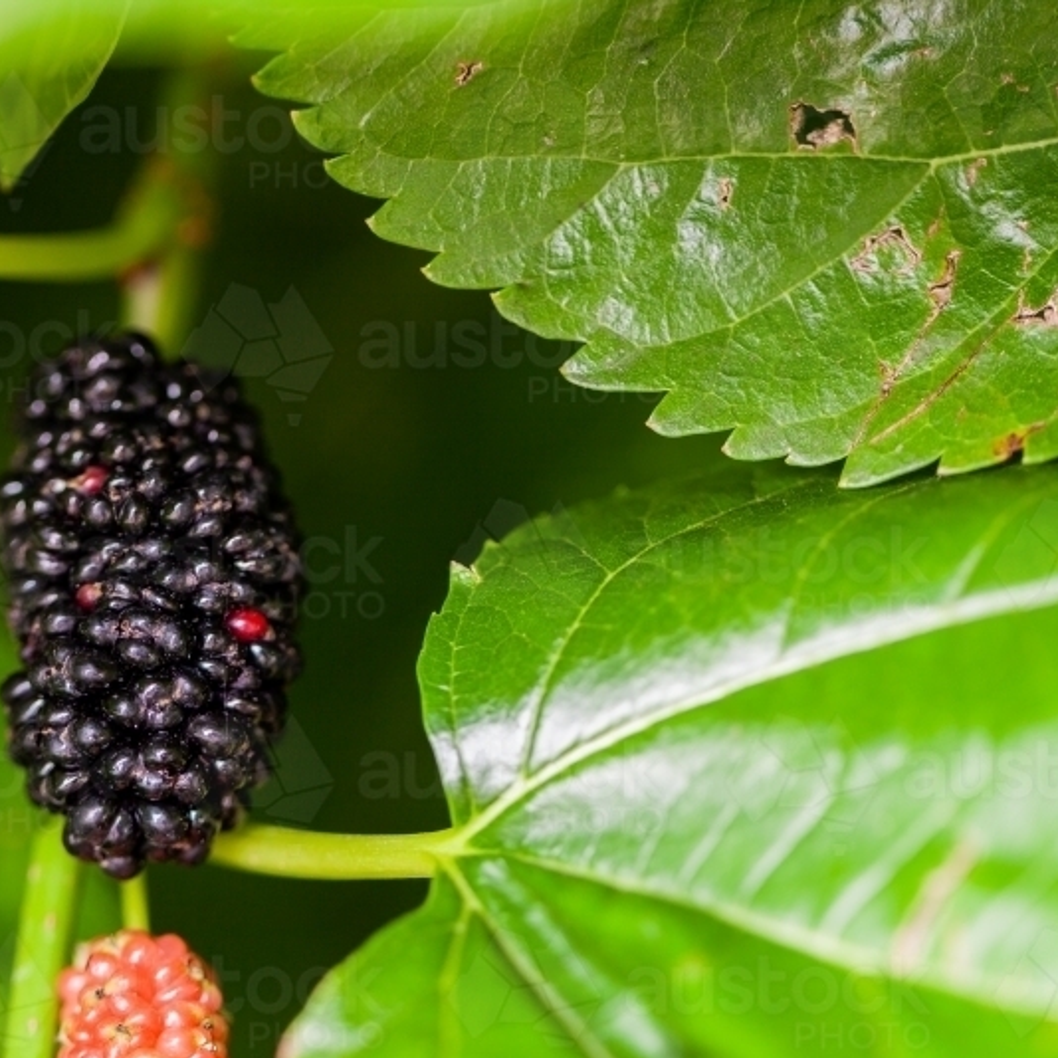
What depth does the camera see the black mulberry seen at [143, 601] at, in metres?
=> 0.105 metres.
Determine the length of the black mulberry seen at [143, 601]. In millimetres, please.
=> 25 millimetres.
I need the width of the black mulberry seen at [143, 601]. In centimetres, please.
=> 1.4 centimetres.
